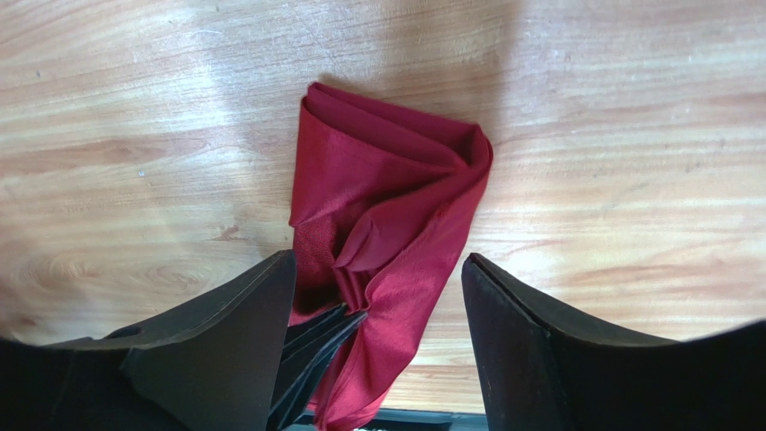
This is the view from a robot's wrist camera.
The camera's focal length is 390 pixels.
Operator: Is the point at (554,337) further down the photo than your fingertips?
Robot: Yes.
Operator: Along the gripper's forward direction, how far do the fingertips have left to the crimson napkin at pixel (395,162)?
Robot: About 52 mm, forward only.
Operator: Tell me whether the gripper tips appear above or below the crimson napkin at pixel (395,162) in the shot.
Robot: In the shot, the gripper tips are below the crimson napkin at pixel (395,162).
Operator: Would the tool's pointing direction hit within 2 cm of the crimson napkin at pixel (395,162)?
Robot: yes
